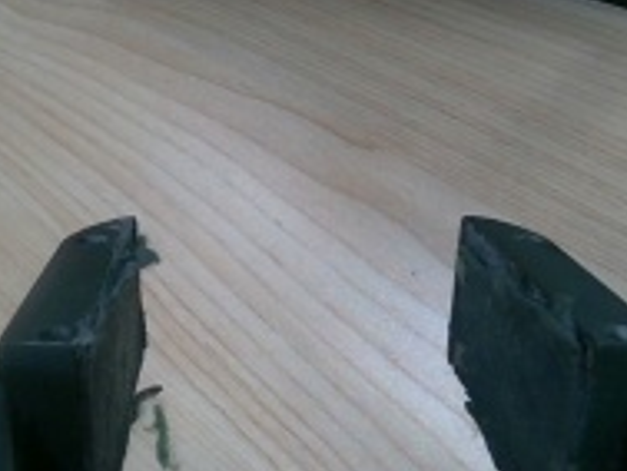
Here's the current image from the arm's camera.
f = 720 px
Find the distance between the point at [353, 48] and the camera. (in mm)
229 millimeters

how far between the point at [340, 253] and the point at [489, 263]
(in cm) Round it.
10 centimeters

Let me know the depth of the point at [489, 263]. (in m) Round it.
0.09 meters

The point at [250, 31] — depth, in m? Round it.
0.24 meters

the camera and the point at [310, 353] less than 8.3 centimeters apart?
no

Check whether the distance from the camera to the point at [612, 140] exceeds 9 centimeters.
yes

